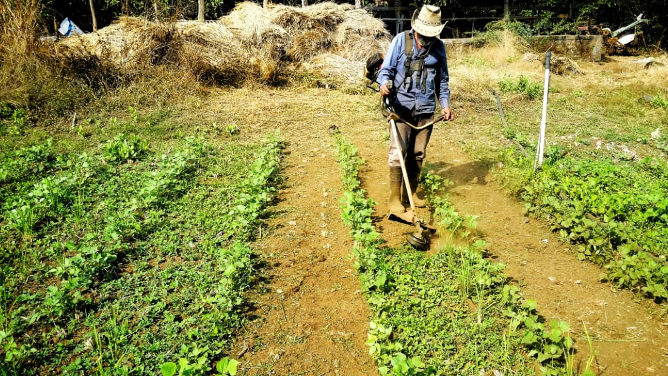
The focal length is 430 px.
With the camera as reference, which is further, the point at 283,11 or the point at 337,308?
the point at 283,11

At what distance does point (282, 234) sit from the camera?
455 centimetres

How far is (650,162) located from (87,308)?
23.0 feet

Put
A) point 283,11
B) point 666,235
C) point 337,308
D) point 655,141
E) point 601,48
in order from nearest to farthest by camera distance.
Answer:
point 337,308, point 666,235, point 655,141, point 283,11, point 601,48

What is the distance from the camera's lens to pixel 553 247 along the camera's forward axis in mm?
4342

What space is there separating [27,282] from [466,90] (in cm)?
935

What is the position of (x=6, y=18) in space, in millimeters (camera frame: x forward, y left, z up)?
(8608, 6429, 3329)

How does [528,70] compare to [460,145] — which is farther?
[528,70]

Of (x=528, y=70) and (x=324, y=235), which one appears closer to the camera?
(x=324, y=235)

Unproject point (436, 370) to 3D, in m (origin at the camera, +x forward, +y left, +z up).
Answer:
(2.91, -0.69, -1.22)

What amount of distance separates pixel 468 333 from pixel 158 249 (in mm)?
2850

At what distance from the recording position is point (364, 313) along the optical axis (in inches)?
136

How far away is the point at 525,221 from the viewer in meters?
4.84

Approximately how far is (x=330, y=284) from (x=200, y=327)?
114cm

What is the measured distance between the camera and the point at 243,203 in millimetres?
4853

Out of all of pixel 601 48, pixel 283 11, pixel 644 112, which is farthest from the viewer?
pixel 601 48

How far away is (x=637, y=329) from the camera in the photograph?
3.23 m

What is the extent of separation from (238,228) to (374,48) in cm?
902

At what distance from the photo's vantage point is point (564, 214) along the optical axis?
4.59 m

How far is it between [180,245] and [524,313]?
3068 mm

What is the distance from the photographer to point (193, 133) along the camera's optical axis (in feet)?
24.8

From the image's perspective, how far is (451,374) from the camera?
2891mm

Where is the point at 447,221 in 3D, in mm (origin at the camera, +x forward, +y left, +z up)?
(4260, -1116, -325)
